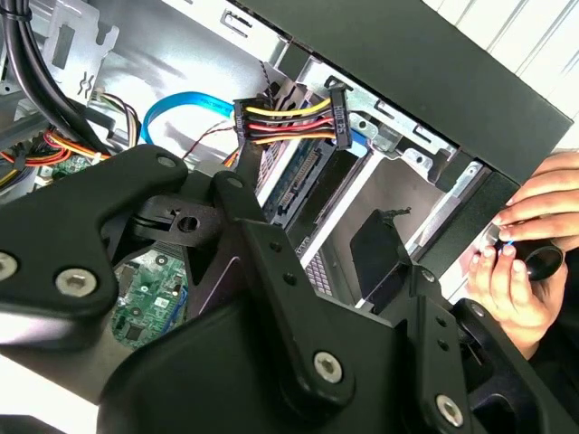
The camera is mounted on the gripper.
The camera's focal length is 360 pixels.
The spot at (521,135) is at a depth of 16.1 cm.
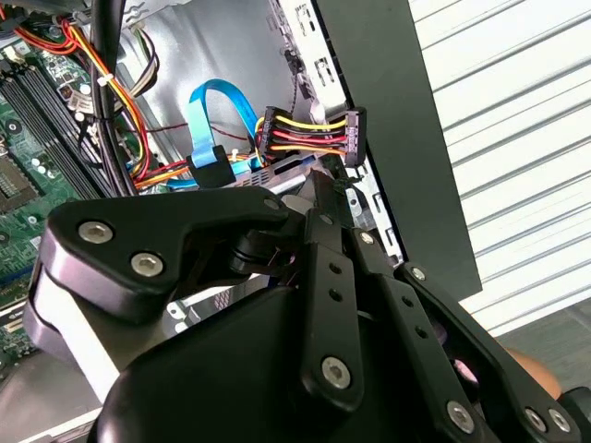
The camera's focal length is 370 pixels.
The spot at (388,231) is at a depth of 19.6 cm.
